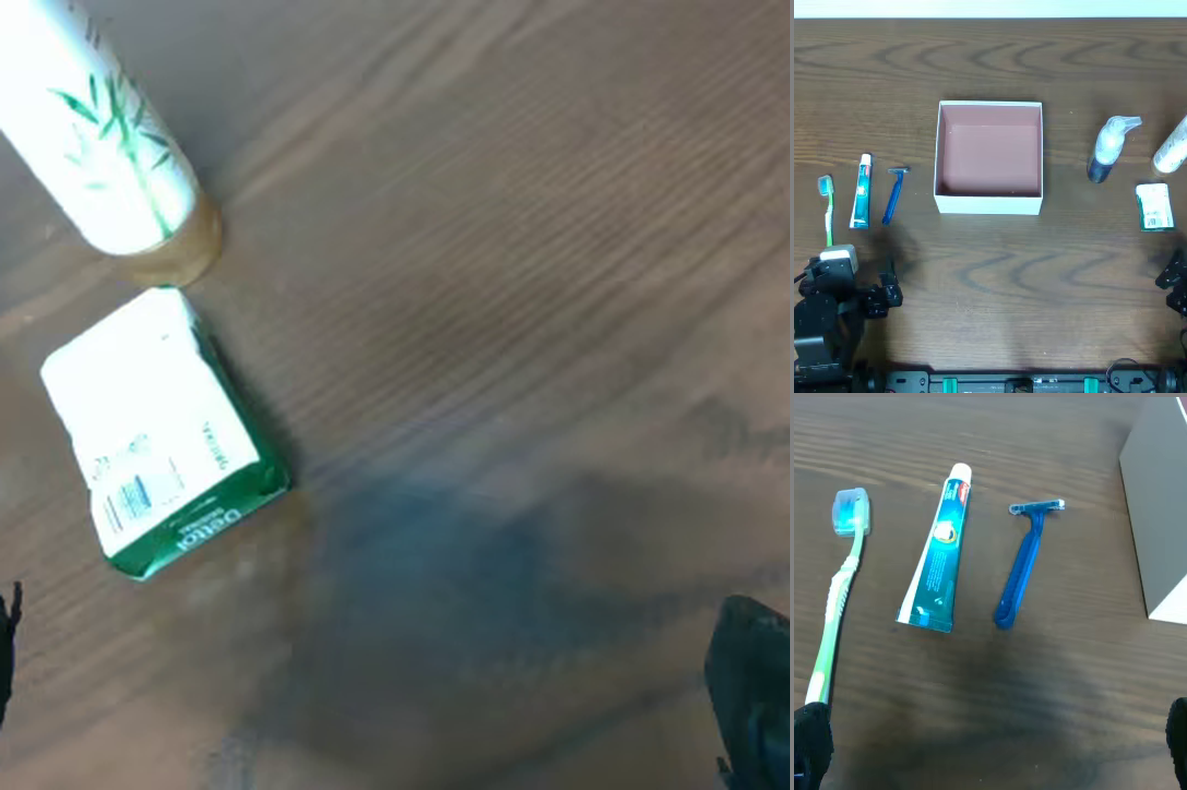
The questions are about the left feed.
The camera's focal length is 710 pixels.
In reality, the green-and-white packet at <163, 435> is 5.3 centimeters wide.
